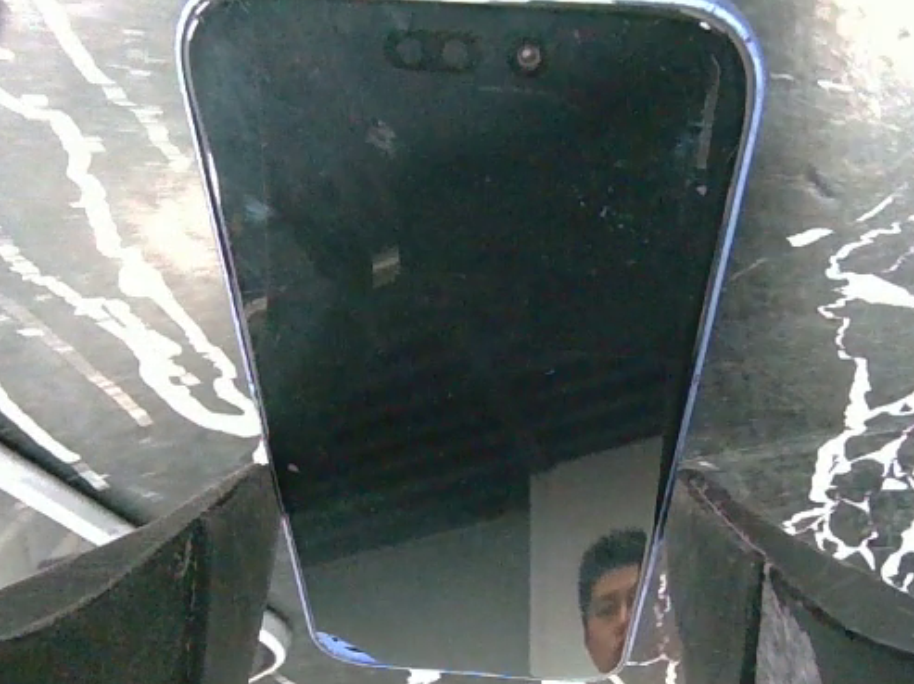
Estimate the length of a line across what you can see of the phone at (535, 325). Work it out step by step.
Physical span ~ 7.2 cm
Opposite edges: (233, 306), (706, 336)
Span in the image = sqrt((706 - 233)**2 + (336 - 306)**2) = 474 px
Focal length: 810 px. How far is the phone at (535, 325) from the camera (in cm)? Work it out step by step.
Depth = focal length * physical span / span in the image = 810 * 7.2 / 474 = 12.3 cm
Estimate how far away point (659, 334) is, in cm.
12.0
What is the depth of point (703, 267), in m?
0.11
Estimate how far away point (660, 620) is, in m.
0.20
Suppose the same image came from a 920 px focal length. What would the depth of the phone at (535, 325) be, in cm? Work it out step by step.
Depth = focal length * physical span / span in the image = 920 * 7.2 / 474 = 14.0 cm
